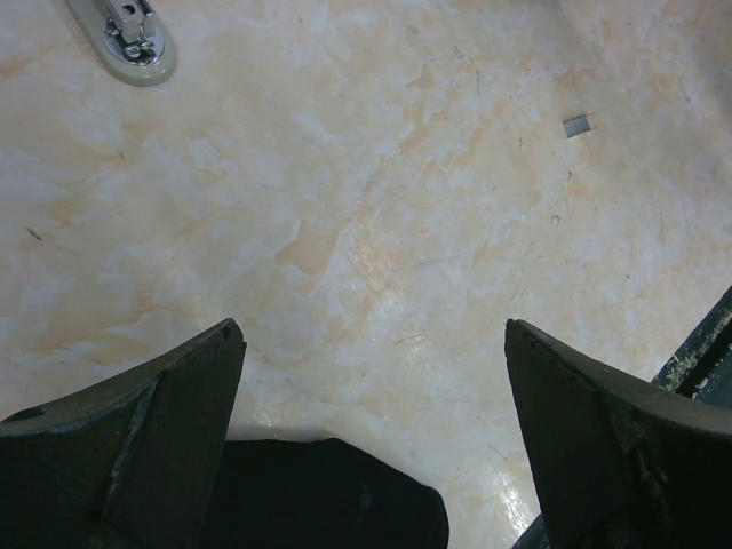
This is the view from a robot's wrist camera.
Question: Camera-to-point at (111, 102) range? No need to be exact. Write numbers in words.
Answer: twenty-three centimetres

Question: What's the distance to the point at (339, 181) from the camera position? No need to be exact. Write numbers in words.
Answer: twenty-eight centimetres

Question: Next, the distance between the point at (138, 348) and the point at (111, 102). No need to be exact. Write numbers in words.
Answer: thirteen centimetres

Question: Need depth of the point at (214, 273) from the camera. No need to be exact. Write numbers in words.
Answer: twenty-four centimetres

